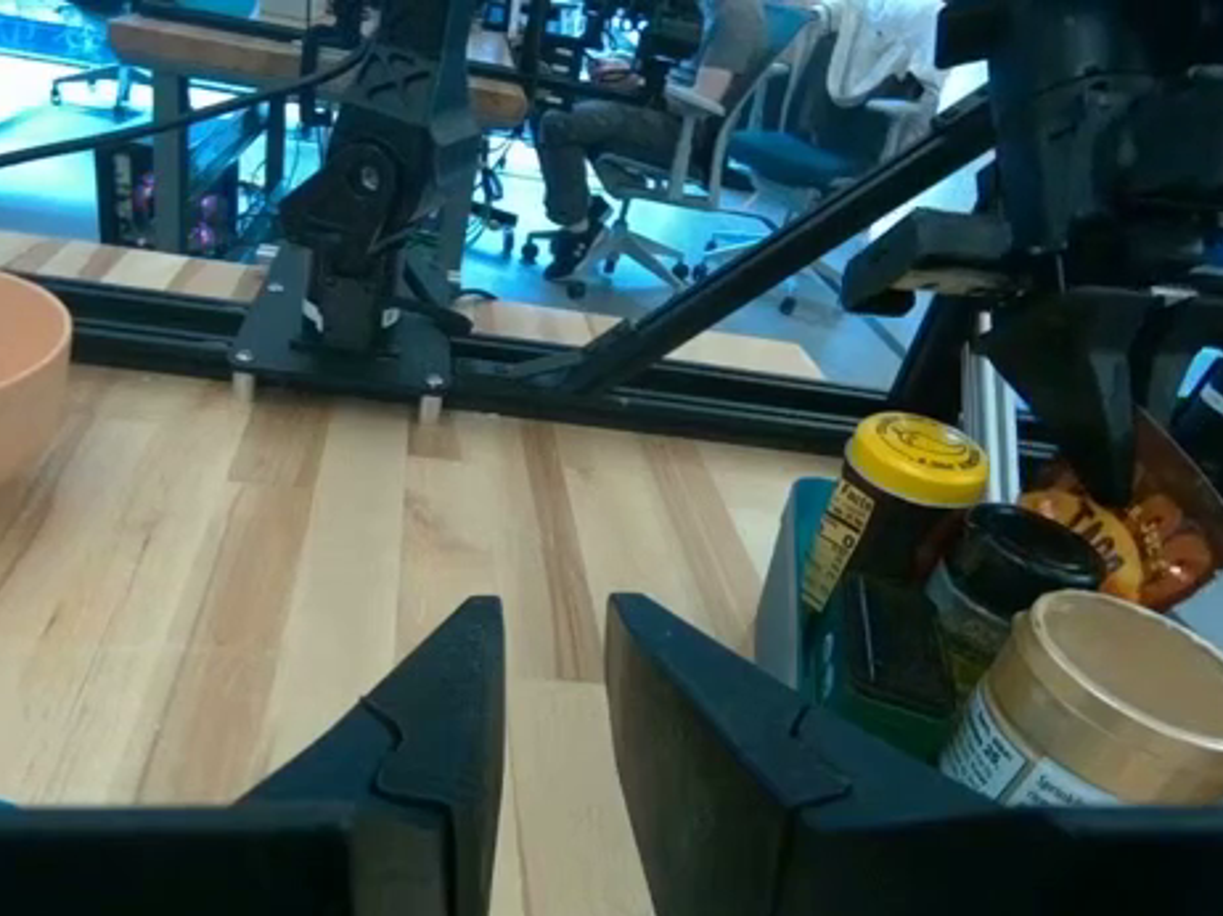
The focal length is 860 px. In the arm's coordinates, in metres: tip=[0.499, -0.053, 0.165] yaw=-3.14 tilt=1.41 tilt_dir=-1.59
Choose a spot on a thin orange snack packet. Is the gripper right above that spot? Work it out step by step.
Thin orange snack packet: pixel (1131, 533)
Spot straight below the gripper: below the picture
Offset right in the picture ≈ 0.230 m
Offset up in the picture ≈ 0.171 m
Picture right, in the arm's axes = (cos(yaw), sin(yaw)) = (cos(-3.14), sin(-3.14)) = (-1.000, -0.002)
Picture up, in the arm's axes = (-sin(yaw), cos(yaw)) = (0.002, -1.000)
Move = offset right × picture right + offset up × picture up = 0.230 × (-1.000, -0.002) + 0.171 × (0.002, -1.000) = (-0.230, -0.171) m
Goal = tip + move = (0.499, -0.053) + (-0.230, -0.171) = (0.269, -0.224) m
Distance to move = √((-0.230)² + (-0.171)²) = 0.287 m
Lined up (within 0.02 m)? 0.287 ≥ 0.02, so no
